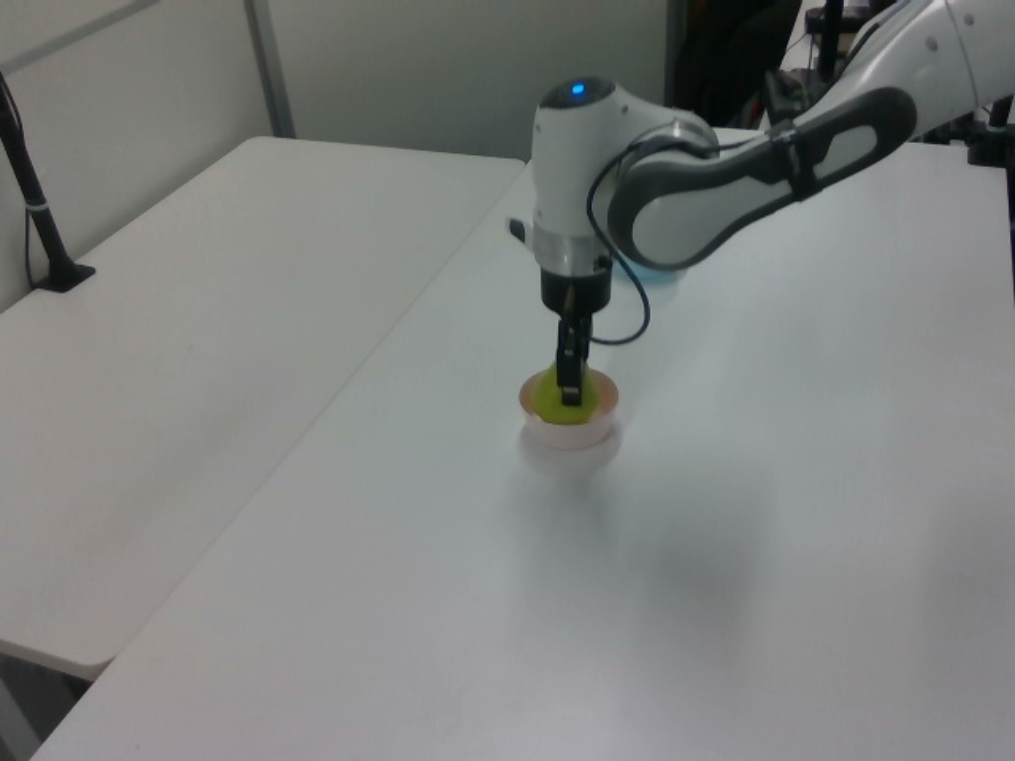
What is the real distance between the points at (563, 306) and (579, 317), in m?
0.021
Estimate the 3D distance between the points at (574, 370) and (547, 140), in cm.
24.5
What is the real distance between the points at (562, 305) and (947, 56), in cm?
40.9
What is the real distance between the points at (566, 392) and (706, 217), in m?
0.307
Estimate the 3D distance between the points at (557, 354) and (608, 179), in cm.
18.9
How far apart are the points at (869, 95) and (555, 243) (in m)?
0.309
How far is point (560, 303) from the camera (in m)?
0.988
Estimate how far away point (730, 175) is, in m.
0.794
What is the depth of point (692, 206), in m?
0.803
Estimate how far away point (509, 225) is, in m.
1.013
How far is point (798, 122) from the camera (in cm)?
78.6
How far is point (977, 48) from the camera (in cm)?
75.9
